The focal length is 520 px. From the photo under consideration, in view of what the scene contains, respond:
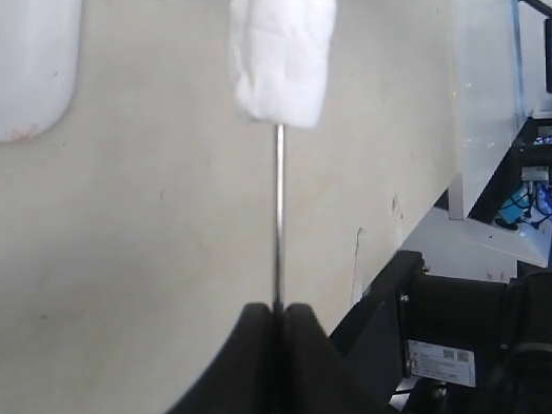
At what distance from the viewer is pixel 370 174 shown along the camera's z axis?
1.636ft

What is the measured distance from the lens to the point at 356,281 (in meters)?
0.467

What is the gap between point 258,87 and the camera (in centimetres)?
9.7

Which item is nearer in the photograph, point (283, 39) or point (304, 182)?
point (283, 39)

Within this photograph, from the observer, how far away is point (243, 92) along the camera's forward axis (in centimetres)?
9.8

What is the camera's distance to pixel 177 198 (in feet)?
0.859

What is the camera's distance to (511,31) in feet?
4.482

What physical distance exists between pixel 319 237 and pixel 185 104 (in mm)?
174

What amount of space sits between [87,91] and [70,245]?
0.064 meters

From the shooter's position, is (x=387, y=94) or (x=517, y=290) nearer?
(x=517, y=290)

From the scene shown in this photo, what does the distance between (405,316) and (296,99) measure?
439 mm

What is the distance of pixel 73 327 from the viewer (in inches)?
8.23

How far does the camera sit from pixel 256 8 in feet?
0.314

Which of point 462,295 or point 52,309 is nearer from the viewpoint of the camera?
point 52,309

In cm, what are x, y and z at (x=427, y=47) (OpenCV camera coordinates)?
(19.5, -20.5, 67.0)

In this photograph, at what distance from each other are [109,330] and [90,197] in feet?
0.190

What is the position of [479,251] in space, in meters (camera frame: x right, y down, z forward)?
(0.633, 0.137, 1.625)

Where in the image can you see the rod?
[277, 215]
